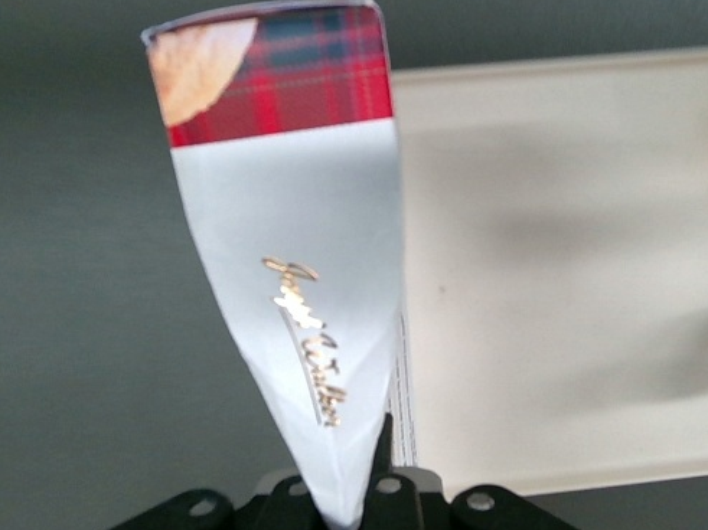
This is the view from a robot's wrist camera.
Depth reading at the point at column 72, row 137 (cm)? Roughly 33.8 cm.
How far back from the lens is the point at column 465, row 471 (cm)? Roughly 36.0 cm.
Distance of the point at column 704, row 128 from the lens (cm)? Roughly 32.3 cm.
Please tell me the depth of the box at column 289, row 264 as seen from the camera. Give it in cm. Roughly 10.4 cm.
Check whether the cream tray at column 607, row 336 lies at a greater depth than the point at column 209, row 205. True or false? True.
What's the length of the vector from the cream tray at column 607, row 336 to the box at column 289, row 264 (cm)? Roughly 29.9 cm.
